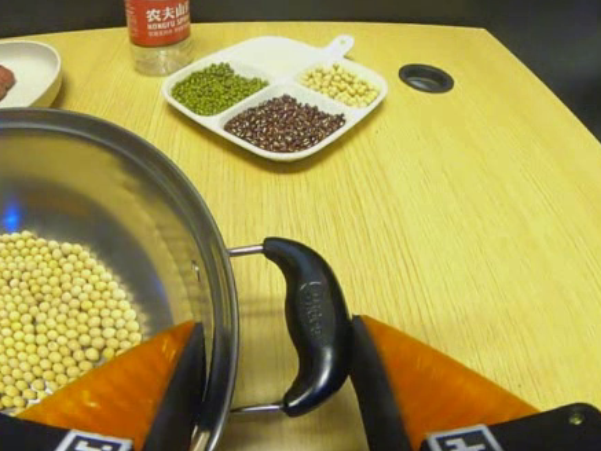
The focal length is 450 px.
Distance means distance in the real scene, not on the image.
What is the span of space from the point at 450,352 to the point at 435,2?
0.448m

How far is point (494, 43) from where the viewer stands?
44.3 centimetres

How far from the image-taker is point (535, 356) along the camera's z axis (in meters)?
0.197

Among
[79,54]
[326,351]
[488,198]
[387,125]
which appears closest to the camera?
[326,351]

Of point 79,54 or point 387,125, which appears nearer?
point 387,125

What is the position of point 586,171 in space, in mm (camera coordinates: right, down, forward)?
(229, -37, 296)

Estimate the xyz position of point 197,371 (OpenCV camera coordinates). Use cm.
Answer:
(-3.0, 5.3, 12.8)

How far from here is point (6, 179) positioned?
21.0 cm

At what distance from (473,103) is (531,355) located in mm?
251

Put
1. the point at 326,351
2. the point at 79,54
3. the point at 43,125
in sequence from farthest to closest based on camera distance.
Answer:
the point at 79,54
the point at 43,125
the point at 326,351

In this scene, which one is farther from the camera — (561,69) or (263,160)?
(561,69)

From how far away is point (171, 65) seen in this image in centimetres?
36.0

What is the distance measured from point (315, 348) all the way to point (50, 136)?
0.176 m

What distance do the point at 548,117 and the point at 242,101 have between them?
271 millimetres

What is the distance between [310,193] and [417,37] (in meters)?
0.299

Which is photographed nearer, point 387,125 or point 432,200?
point 432,200

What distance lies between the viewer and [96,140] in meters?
0.192

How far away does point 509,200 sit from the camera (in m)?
0.273

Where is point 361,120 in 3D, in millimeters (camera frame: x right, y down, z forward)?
(48, -91, 328)

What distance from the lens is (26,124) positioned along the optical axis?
0.647 feet

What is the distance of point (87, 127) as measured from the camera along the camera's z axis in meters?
0.192

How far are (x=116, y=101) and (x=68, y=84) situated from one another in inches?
2.79

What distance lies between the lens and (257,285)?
0.748ft
